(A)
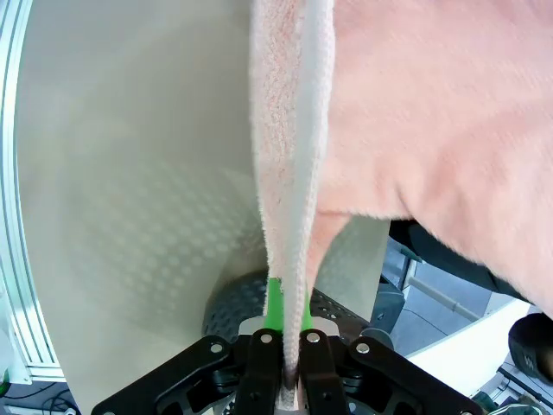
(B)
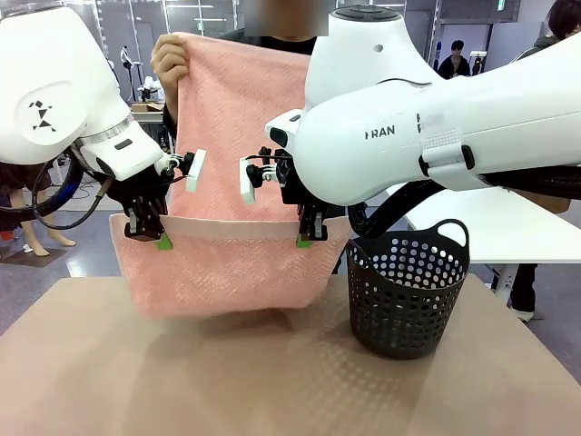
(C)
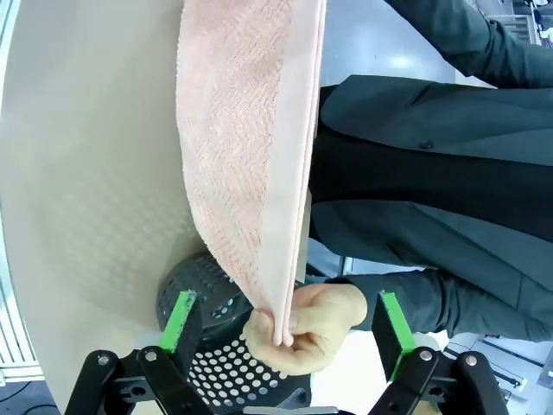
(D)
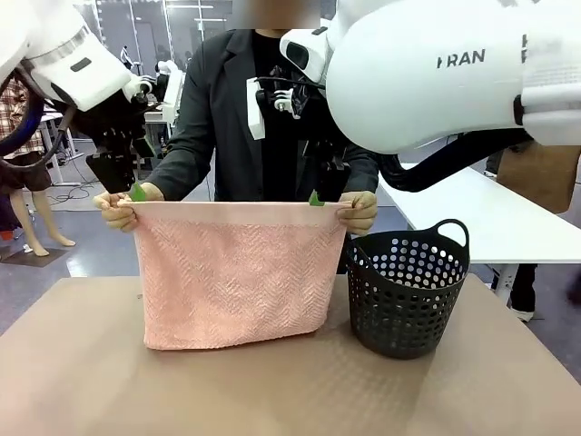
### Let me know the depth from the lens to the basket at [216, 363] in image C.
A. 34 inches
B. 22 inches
B. 22 inches

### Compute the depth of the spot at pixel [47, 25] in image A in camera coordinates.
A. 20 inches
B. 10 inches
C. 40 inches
B. 10 inches

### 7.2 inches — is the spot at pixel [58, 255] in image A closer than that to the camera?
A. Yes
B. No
B. No

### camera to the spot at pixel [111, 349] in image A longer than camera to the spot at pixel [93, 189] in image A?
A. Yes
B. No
A. Yes

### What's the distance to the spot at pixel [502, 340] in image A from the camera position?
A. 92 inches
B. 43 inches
B. 43 inches

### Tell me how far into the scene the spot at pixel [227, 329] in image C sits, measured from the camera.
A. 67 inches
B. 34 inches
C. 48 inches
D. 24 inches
D. 24 inches

